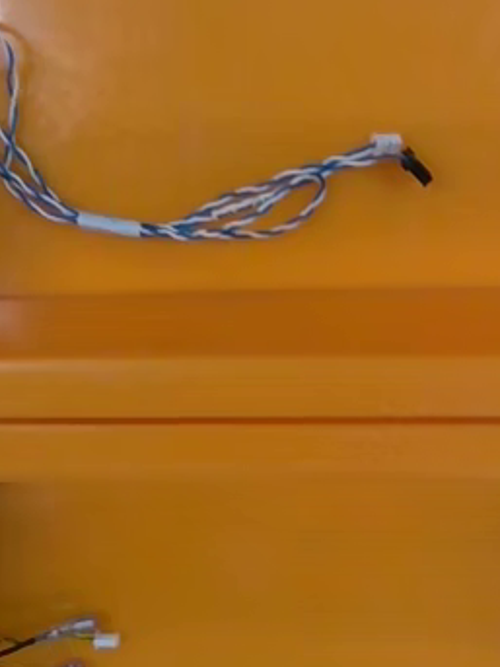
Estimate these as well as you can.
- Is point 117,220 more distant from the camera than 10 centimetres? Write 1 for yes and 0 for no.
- 1
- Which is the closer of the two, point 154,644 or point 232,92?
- point 232,92
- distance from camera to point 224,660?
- 27.1 centimetres
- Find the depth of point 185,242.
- 23.9 centimetres
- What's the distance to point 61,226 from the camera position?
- 24.1 centimetres
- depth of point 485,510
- 25.3 centimetres
